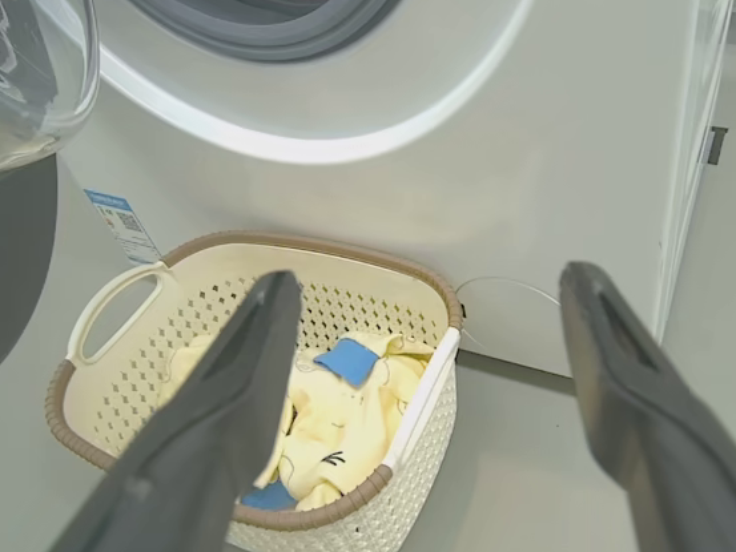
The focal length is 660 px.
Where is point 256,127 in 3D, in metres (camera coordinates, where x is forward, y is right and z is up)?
(0.523, -0.088, 0.118)

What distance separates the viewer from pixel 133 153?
0.60 meters

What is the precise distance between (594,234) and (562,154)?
6.3cm

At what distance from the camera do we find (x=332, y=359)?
1.844 ft

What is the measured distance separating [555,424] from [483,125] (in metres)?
0.28

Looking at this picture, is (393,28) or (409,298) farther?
(409,298)

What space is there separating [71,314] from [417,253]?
17.86 inches

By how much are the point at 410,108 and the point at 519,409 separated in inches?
10.99

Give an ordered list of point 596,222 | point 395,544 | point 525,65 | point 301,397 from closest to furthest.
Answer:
point 525,65, point 596,222, point 395,544, point 301,397

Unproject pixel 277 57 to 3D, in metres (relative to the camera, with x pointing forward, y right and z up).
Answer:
(0.459, -0.064, 0.153)

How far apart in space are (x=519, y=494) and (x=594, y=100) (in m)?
0.31

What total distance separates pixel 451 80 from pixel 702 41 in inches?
5.72

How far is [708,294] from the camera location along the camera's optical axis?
0.60 meters

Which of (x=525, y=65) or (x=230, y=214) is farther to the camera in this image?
(x=230, y=214)

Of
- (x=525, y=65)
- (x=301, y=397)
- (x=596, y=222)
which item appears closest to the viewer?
(x=525, y=65)

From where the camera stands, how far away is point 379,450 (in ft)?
1.56

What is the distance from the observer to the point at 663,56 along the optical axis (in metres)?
0.30

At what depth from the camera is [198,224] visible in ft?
2.11

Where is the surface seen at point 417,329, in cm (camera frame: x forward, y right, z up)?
(54.3, 4.0, -4.3)

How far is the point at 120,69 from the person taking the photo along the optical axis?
1.775 feet

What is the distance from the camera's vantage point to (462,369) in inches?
23.70

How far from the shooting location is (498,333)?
1.770 ft
